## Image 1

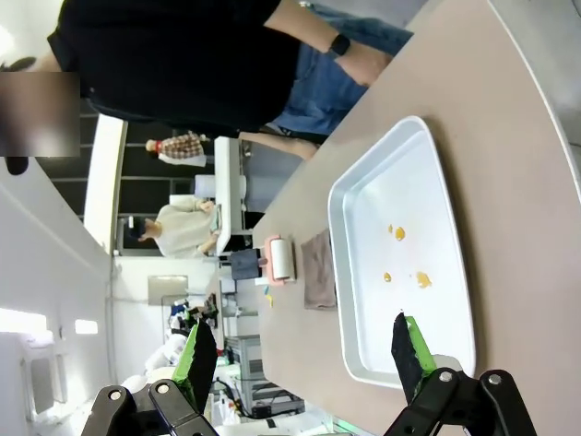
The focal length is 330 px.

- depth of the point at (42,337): 247 centimetres.
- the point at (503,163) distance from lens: 30 centimetres.
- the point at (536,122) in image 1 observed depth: 25 centimetres.
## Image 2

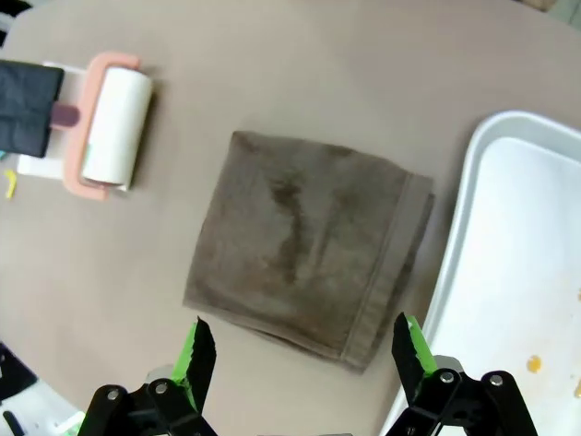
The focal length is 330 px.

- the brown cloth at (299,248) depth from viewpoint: 26 centimetres.
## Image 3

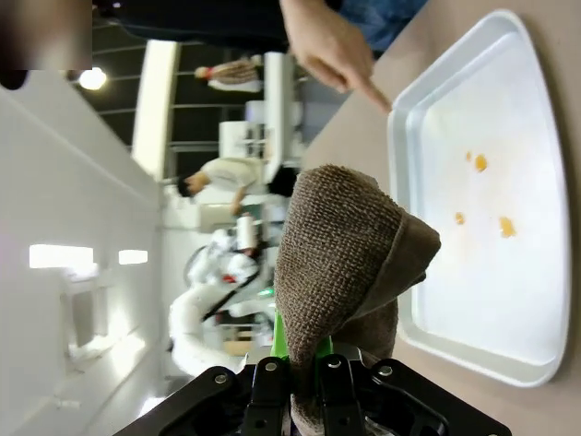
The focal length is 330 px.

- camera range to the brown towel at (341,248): 11 centimetres.
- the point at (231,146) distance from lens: 501 centimetres.
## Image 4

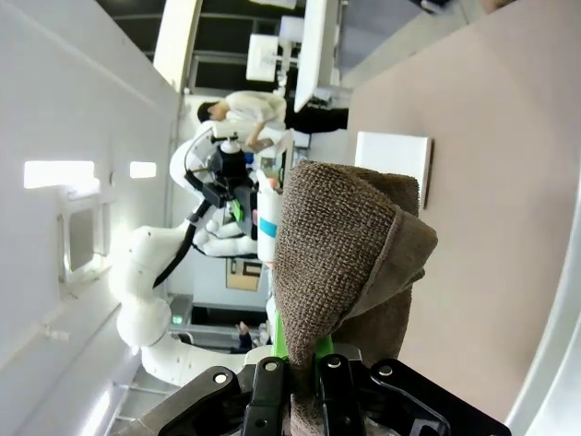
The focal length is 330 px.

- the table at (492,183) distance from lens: 33 centimetres.
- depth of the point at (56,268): 221 centimetres.
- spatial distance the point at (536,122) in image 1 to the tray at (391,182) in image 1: 26 centimetres.
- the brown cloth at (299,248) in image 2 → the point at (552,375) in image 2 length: 26 centimetres.
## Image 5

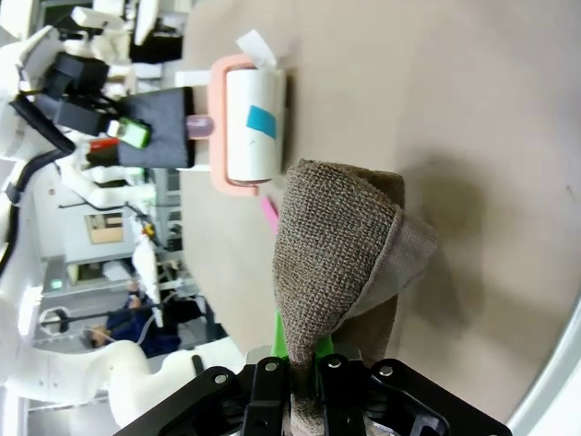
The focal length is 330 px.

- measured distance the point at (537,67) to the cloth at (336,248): 14 centimetres.
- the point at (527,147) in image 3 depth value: 26 centimetres.
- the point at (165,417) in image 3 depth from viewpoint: 7 centimetres.
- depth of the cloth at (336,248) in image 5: 11 centimetres.
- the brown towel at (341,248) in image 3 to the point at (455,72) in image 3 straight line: 36 centimetres.
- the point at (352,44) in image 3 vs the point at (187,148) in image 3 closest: The point at (352,44) in image 3.
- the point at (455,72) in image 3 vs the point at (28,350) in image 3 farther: The point at (28,350) in image 3.
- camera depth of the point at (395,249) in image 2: 24 centimetres.
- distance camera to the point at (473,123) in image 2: 23 centimetres.
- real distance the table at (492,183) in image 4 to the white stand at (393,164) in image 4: 17 centimetres.
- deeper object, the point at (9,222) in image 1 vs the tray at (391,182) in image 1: The point at (9,222) in image 1.
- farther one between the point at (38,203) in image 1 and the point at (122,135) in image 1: The point at (122,135) in image 1.
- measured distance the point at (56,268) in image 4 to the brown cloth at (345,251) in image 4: 284 centimetres.
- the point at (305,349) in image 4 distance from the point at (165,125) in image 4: 528 centimetres.
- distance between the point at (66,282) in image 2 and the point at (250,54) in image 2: 34 centimetres.
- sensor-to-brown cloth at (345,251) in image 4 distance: 11 centimetres.
